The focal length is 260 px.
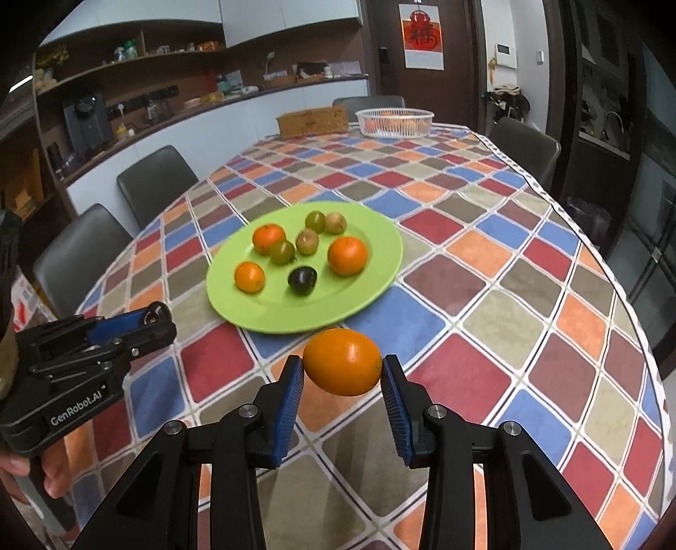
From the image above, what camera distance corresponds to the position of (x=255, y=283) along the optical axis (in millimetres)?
248

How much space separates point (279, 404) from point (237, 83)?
8.396 ft

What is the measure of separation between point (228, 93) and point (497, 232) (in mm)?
2399

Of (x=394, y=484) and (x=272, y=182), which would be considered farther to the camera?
(x=272, y=182)

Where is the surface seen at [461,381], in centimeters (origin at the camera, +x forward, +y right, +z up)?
(17.5, 9.1, -6.8)

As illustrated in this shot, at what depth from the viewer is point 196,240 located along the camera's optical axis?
0.376m

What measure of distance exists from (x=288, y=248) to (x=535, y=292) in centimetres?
27.5

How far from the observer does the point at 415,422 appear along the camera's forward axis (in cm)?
7.3

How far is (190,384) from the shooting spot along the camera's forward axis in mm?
195

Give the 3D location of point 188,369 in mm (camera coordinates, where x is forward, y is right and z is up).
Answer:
(206, -145, -73)

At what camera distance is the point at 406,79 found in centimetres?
162.3

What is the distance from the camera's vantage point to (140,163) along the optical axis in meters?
0.755

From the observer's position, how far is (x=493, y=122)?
4.913 feet

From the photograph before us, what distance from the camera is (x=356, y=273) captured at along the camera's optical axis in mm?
260

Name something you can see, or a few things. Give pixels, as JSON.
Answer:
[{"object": "Chinese character", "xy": [423, 36]}]

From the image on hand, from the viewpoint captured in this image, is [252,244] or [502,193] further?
[502,193]

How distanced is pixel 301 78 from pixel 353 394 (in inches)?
84.54

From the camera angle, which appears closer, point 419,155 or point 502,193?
point 502,193
